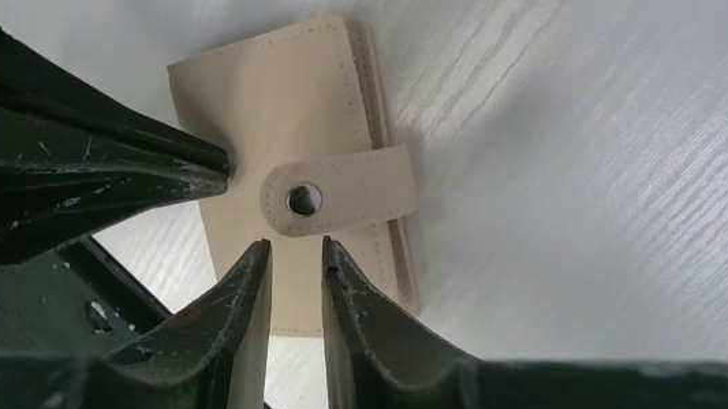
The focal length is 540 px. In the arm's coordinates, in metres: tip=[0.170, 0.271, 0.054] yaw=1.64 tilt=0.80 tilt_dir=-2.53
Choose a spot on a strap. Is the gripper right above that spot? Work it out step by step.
Strap: pixel (357, 189)
Where the gripper would land: (303, 247)
Offset right in the image ≈ 0.011 m
Offset up in the image ≈ 0.015 m
Image right, in the arm's axes = (cos(yaw), sin(yaw)) = (cos(1.64), sin(1.64)) = (-0.069, 0.998)
Image up, in the arm's axes = (-sin(yaw), cos(yaw)) = (-0.998, -0.069)
Move = offset right * image right + offset up * image up = 0.011 * (-0.069, 0.998) + 0.015 * (-0.998, -0.069) = (-0.016, 0.010) m
New position = tip + move = (0.170, 0.271) + (-0.016, 0.010) = (0.154, 0.281) m
Length of the move = sqrt((-0.016)^2 + 0.010^2) = 0.019 m
Lined up (within 0.02 m)? 0.019 < 0.02, so yes
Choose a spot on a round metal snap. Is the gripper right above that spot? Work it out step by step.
Round metal snap: pixel (305, 196)
Where the gripper would land: (303, 247)
Offset right in the image ≈ -0.001 m
Offset up in the image ≈ 0.014 m
Image right, in the arm's axes = (cos(yaw), sin(yaw)) = (cos(1.64), sin(1.64)) = (-0.069, 0.998)
Image up, in the arm's axes = (-sin(yaw), cos(yaw)) = (-0.998, -0.069)
Move = offset right * image right + offset up * image up = -0.001 * (-0.069, 0.998) + 0.014 * (-0.998, -0.069) = (-0.014, -0.002) m
New position = tip + move = (0.170, 0.271) + (-0.014, -0.002) = (0.156, 0.269) m
Length of the move = sqrt((-0.014)^2 + (-0.002)^2) = 0.014 m
Lined up (within 0.02 m)? 0.014 < 0.02, so yes
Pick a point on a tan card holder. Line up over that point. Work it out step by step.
Tan card holder: pixel (287, 99)
Where the gripper would land: (303, 247)
Offset right in the image ≈ -0.018 m
Offset up in the image ≈ 0.039 m
Image right, in the arm's axes = (cos(yaw), sin(yaw)) = (cos(1.64), sin(1.64)) = (-0.069, 0.998)
Image up, in the arm's axes = (-sin(yaw), cos(yaw)) = (-0.998, -0.069)
Move = offset right * image right + offset up * image up = -0.018 * (-0.069, 0.998) + 0.039 * (-0.998, -0.069) = (-0.038, -0.021) m
New position = tip + move = (0.170, 0.271) + (-0.038, -0.021) = (0.132, 0.250) m
Length of the move = sqrt((-0.038)^2 + (-0.021)^2) = 0.043 m
Lined up before moving (within 0.02 m)? 0.043 >= 0.02, so no
